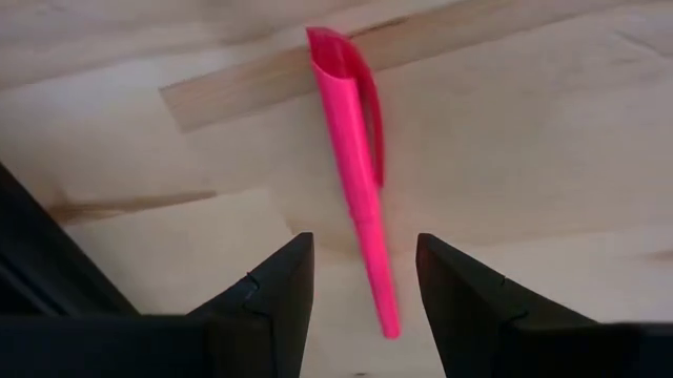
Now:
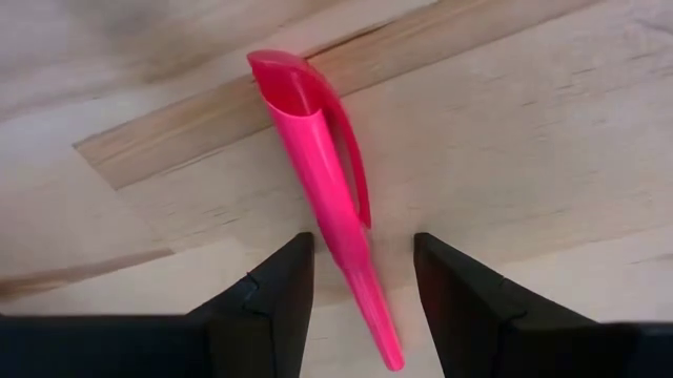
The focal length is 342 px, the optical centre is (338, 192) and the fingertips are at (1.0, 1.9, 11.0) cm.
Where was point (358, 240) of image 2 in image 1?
[372, 204]
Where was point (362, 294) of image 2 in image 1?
[369, 260]
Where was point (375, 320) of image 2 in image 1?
[379, 290]
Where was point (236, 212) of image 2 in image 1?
[274, 164]
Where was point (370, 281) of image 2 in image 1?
[378, 248]
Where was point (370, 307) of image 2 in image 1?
[376, 275]
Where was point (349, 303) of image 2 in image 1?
[357, 268]
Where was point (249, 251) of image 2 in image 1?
[281, 201]
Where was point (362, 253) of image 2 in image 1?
[374, 218]
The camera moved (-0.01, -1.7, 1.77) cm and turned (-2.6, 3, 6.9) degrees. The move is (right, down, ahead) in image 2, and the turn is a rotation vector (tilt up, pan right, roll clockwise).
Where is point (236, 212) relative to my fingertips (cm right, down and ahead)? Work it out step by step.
Match in image 1: (274, 164)
Lens distortion: small
With the camera's turn undone = (274, 164) rotated by (2.6, -3, -6.9) degrees = (251, 157)
Parallax in y = 157 - 212 = -55 px
Pixels from centre = 157 - 192 = -35 px
Depth = (focal length · move down - pixels from centre · move ahead) / parallax = (342 · (-1.7) - (-35) · 1.77) / (-55) = (-581.4 - (-61.95)) / (-55) = -519.45 / (-55) = 9.4 cm
Right of the camera = (x - centre x) · depth / focal length = (236 - 338) · 9.4 / 342 = -2.8 cm
Down from the camera = (y - centre y) · depth / focal length = (212 - 192) · 9.4 / 342 = 0.5 cm
From the fingertips = (right, down, depth) - fingertips = (-2.8, 0.5, 9.4) - (1.0, 1.9, 11.0) = (-3.8, -1.4, -1.6) cm
Would closing now pinch that exact spot? maybe
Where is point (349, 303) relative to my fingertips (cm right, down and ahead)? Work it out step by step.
Match in image 1: (357, 268)
Lens distortion: small
With the camera's turn undone = (357, 268) rotated by (2.6, -3, -6.9) degrees = (347, 250)
Parallax in y = 250 - 303 = -53 px
Pixels from centre = 250 - 192 = 58 px
Depth = (focal length · move down - pixels from centre · move ahead) / parallax = (342 · (-1.7) - 58 · 1.77) / (-53) = (-581.4 - 102.66) / (-53) = -684.06 / (-53) = 12.9 cm
Right of the camera = (x - centre x) · depth / focal length = (349 - 338) · 12.9 / 342 = 0.4 cm
Down from the camera = (y - centre y) · depth / focal length = (303 - 192) · 12.9 / 342 = 4.2 cm
From the fingertips = (right, down, depth) - fingertips = (0.4, 4.2, 12.9) - (1.0, 1.9, 11.0) = (-0.6, 2.3, 1.9) cm
Would closing now pinch that exact spot? no
